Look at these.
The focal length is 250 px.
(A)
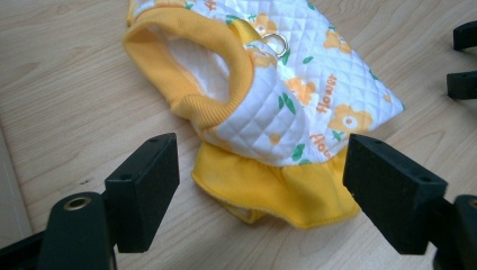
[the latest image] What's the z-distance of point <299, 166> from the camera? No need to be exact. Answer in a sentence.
The z-distance from the camera to point <299, 166> is 5 in.
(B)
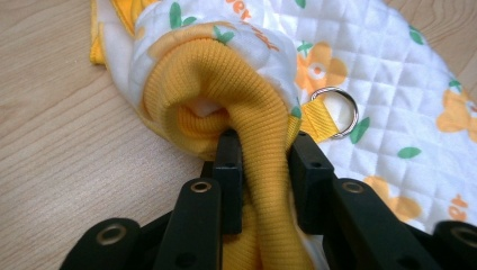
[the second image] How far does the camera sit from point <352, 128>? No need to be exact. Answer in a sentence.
Looking through the camera, point <352, 128> is about 5 in away.
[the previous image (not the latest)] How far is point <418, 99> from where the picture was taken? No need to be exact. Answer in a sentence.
The distance between the lens and point <418, 99> is 8 in.
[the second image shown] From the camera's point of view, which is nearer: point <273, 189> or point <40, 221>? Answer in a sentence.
Of point <40, 221> and point <273, 189>, the one nearer the lens is point <273, 189>.
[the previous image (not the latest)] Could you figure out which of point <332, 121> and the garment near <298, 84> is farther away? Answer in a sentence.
Between point <332, 121> and the garment near <298, 84>, the object deeper in the scene is the garment near <298, 84>.
